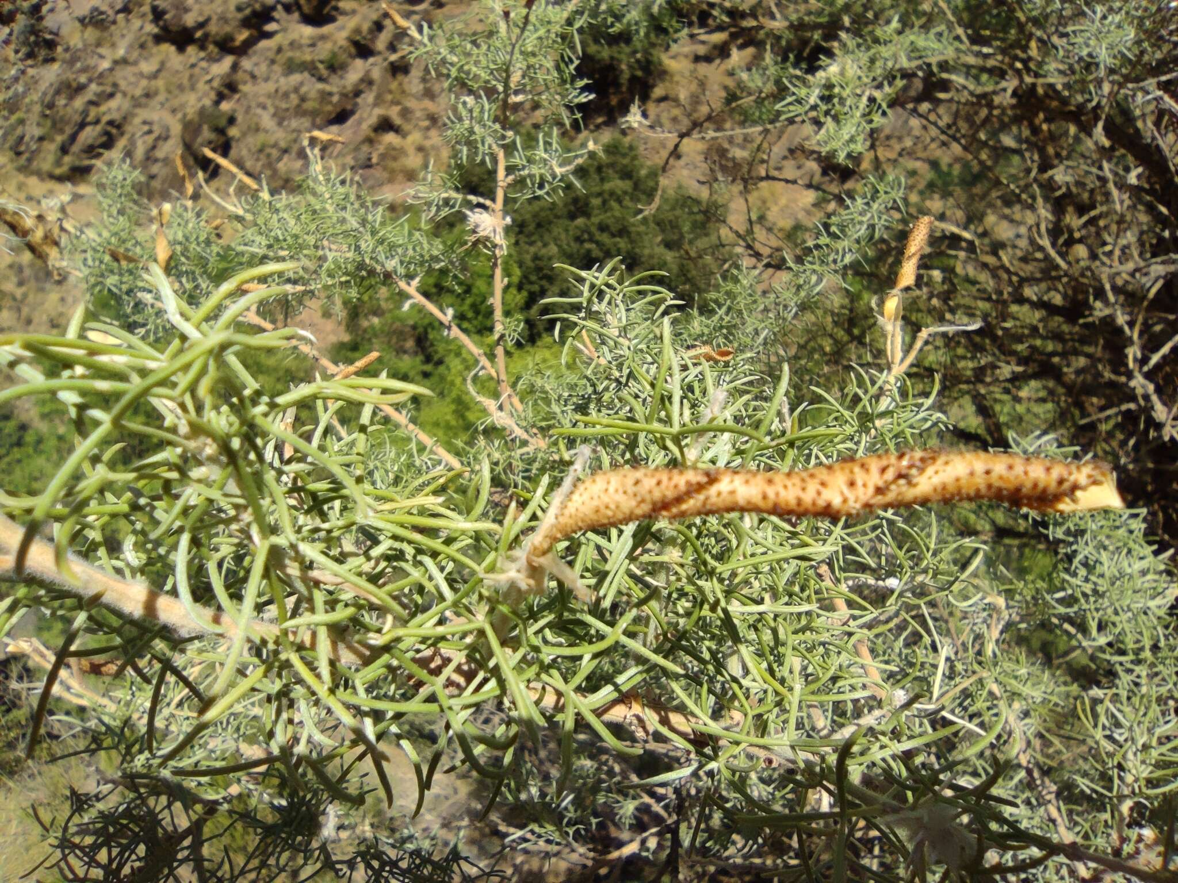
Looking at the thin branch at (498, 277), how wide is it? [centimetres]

approximately 0.4cm

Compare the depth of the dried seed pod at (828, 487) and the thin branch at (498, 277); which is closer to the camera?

the dried seed pod

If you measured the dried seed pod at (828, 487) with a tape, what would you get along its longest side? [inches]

approximately 3.0in

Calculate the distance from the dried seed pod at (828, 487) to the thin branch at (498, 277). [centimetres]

approximately 24.8cm

